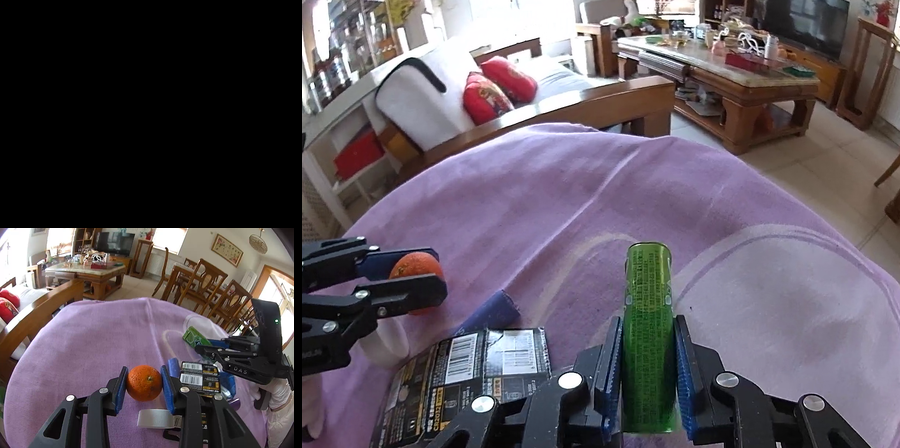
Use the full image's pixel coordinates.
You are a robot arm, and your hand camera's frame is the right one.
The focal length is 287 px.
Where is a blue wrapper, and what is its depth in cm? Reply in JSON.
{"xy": [495, 315], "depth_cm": 13.1}
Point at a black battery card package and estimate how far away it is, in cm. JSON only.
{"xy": [458, 366], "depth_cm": 10.5}
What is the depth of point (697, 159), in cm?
19.4
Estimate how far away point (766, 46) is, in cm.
125.7
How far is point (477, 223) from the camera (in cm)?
17.5
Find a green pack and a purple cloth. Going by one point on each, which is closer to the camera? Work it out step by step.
Green pack: pixel (647, 302), depth ~ 10.9 cm
Purple cloth: pixel (780, 297), depth ~ 13.2 cm
Compare the depths: 10.9 < 13.2
Answer: green pack
